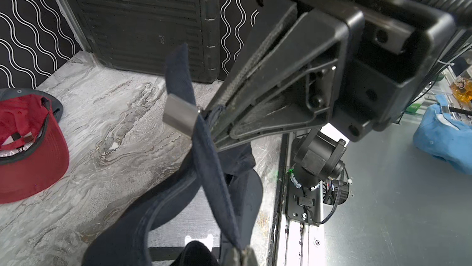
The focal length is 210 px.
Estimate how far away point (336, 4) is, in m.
0.112
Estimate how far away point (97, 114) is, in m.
0.554
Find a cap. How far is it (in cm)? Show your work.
Position in the image: (15, 122)
Endpoints: (1, 100), (10, 202)
Span in pixels = sqrt((10 - 1)**2 + (202 - 100)**2) = 102 px
Actual span ~ 21.7 cm
Distance from the camera = focal length * actual span / span in pixels = 210 * 21.7 / 102 = 44.7 cm
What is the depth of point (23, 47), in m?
0.568
